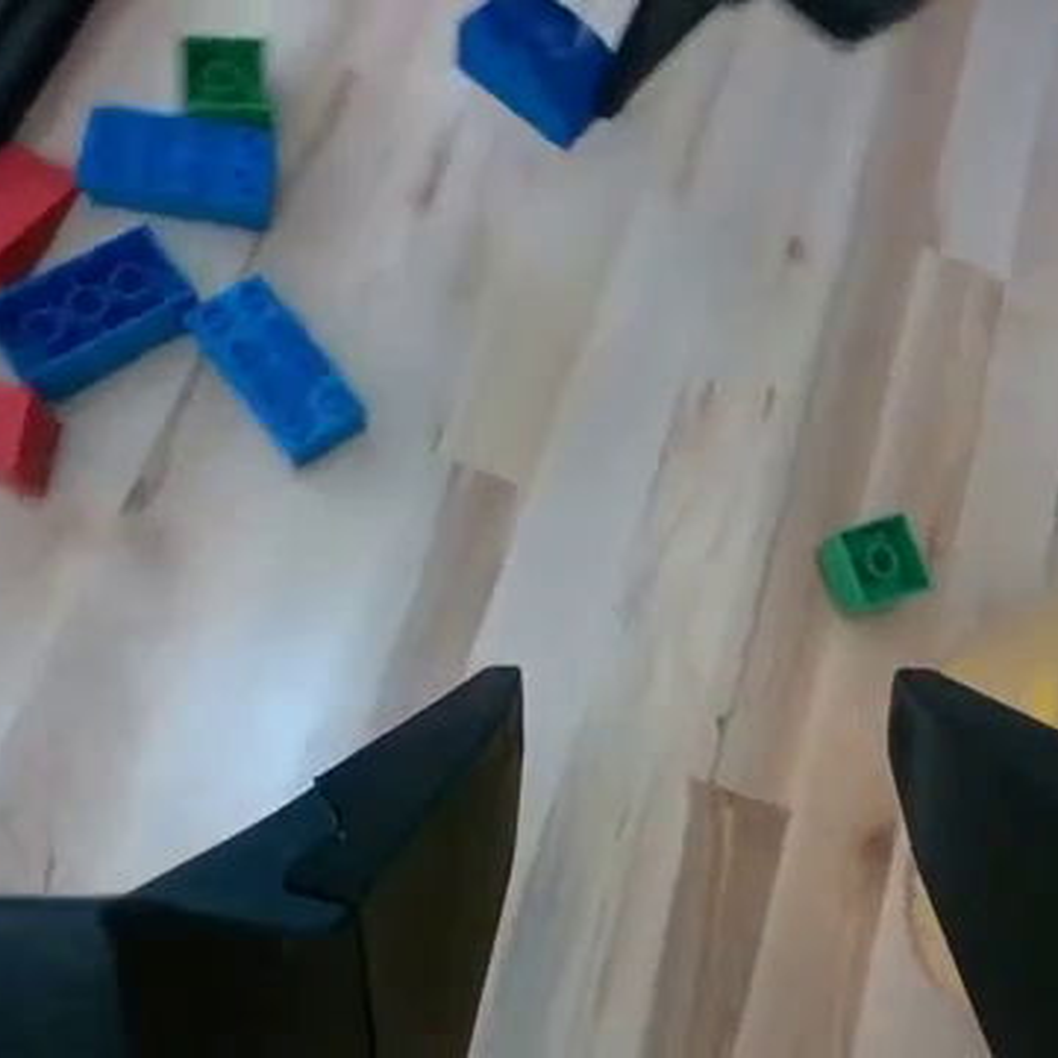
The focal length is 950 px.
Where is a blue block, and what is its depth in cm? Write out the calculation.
Position in the image: (92, 310)
Edge pixels: (6, 359), (175, 265)
Size in pixels = sqrt((175 - 6)^2 + (359 - 265)^2) = 193 px
Real size ≈ 6.3 cm
Depth = focal length * real size / size in pixels = 950 * 6.3 / 193 = 31.0 cm
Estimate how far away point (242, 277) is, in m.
0.357
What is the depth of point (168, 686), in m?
0.316
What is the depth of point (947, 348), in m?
0.422
